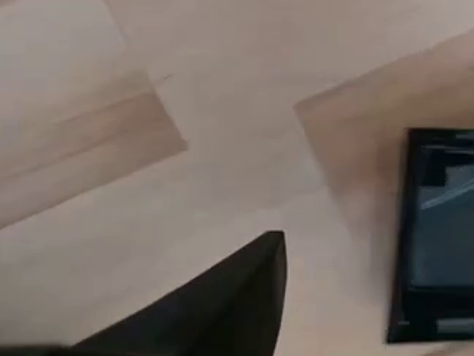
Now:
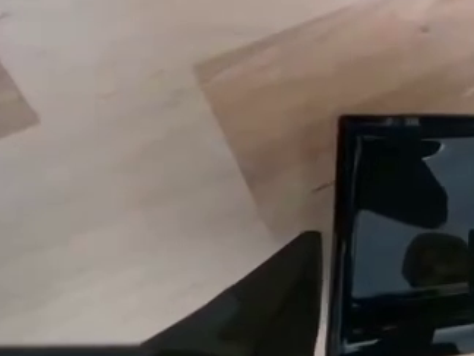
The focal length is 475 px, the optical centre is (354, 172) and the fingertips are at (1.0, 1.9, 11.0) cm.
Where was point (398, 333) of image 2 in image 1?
[449, 316]
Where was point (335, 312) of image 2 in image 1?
[396, 296]
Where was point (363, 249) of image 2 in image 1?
[423, 244]
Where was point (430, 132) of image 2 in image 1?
out of view
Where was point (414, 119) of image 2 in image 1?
[469, 133]
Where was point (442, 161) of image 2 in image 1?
out of view
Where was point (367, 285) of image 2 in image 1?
[425, 274]
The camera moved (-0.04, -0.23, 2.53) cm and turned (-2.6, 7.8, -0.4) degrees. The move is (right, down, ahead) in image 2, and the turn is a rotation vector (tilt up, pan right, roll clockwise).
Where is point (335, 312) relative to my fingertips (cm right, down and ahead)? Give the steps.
Match in image 1: (396, 296)
Lens distortion: small
Without the rotation = (396, 296) rotated by (2.6, -7.8, 0.4) degrees = (330, 273)
Disparity in y = 273 - 312 = -39 px
Pixels from centre = 273 - 172 = 101 px
Depth = (focal length × move down - pixels from centre × move ahead) / disparity = (475 × (-0.23) - 101 × 2.53) / (-39) = (-109.25 - 255.53) / (-39) = -364.78 / (-39) = 9.4 cm
Right of the camera = (x - centre x) × depth / focal length = (335 - 354) × 9.4 / 475 = -0.4 cm
Down from the camera = (y - centre y) × depth / focal length = (312 - 172) × 9.4 / 475 = 2.8 cm
Offset = (right, down, depth) - fingertips = (-0.4, 2.8, 9.4) - (1.0, 1.9, 11.0) = (-1.4, 0.9, -1.6) cm
Between the fingers? yes
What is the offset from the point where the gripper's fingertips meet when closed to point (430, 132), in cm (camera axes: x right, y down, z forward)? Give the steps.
Match in image 1: out of view, so can't triangulate
Depth by eye ≈ 9.1 cm
Right of the camera = (x - centre x) × depth / focal length = (430 - 354) × 9.1 / 475 = 1.5 cm
Down from the camera = (y - centre y) × depth / focal length = (132 - 172) × 9.1 / 475 = -0.8 cm
Offset = (right, down, depth) - fingertips = (1.5, -0.8, 9.1) - (1.0, 1.9, 11.0) = (0.5, -2.7, -1.9) cm
Between the fingers? no
